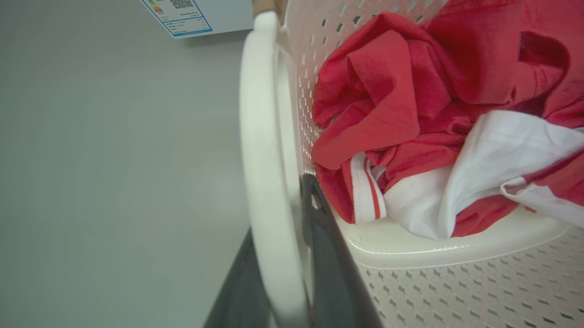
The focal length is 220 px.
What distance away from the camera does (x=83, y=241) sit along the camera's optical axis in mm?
303

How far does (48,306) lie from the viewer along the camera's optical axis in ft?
0.970

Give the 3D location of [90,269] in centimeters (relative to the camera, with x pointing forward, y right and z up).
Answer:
(30.1, -28.5, -13.5)

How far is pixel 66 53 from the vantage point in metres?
0.356

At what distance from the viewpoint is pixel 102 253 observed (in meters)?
0.298

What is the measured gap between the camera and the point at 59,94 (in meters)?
0.346

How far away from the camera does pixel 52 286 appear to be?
30.3 centimetres

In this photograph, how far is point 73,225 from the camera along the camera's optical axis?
1.004ft

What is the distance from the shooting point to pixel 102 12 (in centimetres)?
35.8

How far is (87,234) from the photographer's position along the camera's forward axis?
0.303 m
